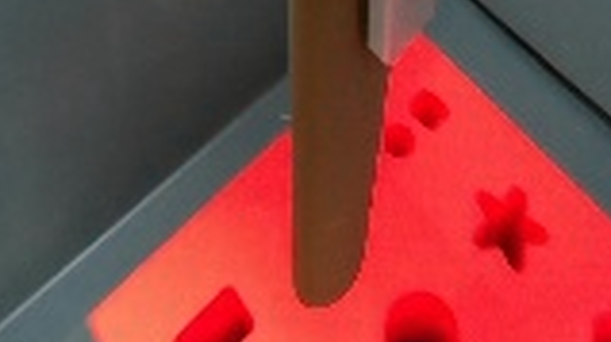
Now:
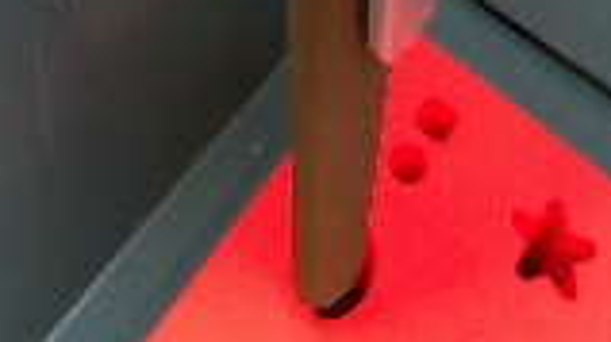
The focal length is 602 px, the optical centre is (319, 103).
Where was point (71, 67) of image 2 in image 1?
[138, 22]
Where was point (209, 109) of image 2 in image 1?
[249, 78]
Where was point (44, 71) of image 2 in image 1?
[117, 22]
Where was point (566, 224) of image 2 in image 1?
[524, 209]
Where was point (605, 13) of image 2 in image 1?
[607, 43]
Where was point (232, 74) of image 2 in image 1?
[271, 52]
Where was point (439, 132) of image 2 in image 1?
[429, 119]
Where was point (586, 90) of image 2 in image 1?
[585, 111]
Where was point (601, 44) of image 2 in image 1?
[601, 70]
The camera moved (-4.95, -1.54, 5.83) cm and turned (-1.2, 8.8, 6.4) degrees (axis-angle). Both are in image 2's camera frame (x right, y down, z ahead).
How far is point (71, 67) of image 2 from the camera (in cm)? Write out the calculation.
Same point in image 1: (138, 22)
Lens distortion: small, but non-square pixels can throw off triangulation
Estimated depth ≈ 27.6 cm
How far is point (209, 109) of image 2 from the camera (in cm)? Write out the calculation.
Same point in image 1: (249, 78)
Lens distortion: small
Without the rotation = (249, 78) rotated by (1.2, -8.8, -6.4) degrees = (150, 78)
Disparity in x = 150 - 209 = -59 px
Pixels from centre = 150 - 319 = -169 px
Depth = (focal length * move right - pixels from centre * move ahead) / disparity = (602 * (-4.95) - (-169) * 5.83) / (-59) = (-2979.9 - (-985.27)) / (-59) = -1994.63 / (-59) = 33.8 cm
